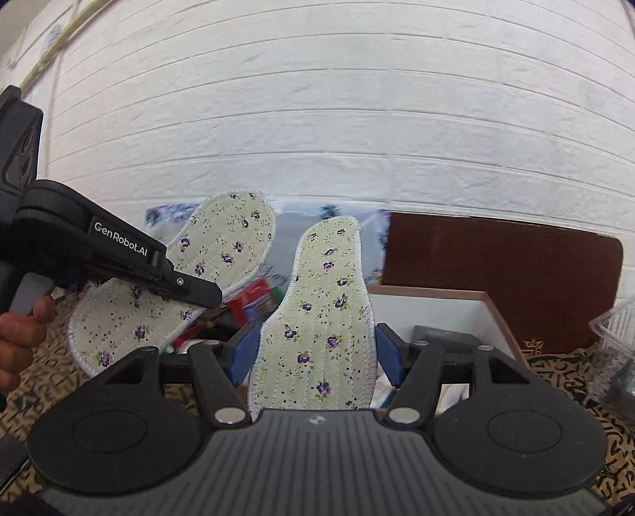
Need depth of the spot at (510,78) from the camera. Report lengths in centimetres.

Looking through the camera, the spot at (510,78) is about 35.0 centimetres away.

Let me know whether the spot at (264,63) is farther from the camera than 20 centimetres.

yes

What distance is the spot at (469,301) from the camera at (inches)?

Relative to the camera, the spot at (469,301) sits at a depth of 16.5 inches.

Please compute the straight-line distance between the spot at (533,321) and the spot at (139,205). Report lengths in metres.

distance from the spot at (533,321) to the spot at (139,205) is roughly 0.800 metres

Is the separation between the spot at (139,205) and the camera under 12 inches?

no

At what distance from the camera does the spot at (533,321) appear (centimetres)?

Looking through the camera, the spot at (533,321) is about 39.5 centimetres away.

